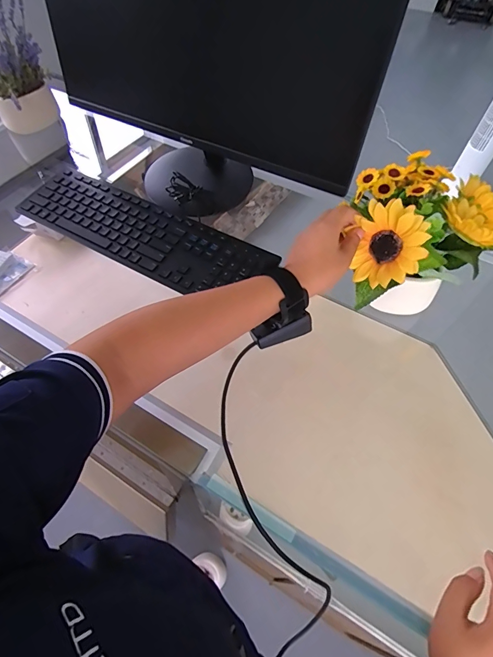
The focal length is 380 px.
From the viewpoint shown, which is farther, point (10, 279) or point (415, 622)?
point (10, 279)

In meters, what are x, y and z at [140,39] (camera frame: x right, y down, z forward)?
(-0.294, -0.804, 0.987)

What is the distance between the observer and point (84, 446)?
268 mm

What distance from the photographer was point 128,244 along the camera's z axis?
579mm

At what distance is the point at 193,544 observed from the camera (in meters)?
1.202

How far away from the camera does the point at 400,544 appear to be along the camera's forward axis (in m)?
0.627

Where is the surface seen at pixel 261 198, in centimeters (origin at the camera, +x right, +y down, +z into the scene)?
(7.7, -69.5, 197.1)

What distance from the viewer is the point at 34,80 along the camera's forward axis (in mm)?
762

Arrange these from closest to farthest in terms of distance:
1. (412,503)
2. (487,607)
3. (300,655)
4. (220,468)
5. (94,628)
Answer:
(94,628) < (487,607) < (220,468) < (412,503) < (300,655)

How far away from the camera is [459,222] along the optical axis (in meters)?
0.437

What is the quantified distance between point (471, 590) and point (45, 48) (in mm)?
1168

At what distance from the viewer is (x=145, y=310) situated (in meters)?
0.356

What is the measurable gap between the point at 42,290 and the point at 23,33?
0.566 m

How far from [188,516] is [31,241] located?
0.959 metres

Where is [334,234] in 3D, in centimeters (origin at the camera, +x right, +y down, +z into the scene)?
(9.6, -10.3, 41.2)

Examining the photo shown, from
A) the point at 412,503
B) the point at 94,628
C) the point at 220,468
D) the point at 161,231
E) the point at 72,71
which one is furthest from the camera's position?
the point at 72,71

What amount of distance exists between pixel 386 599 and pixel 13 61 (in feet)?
3.517

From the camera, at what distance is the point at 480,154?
1979 millimetres

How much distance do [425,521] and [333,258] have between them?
498 millimetres

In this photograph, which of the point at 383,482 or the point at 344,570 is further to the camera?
the point at 383,482

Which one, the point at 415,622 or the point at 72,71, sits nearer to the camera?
the point at 415,622

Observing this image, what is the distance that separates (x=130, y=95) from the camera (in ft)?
3.689

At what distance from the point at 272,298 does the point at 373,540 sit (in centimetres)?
47.6
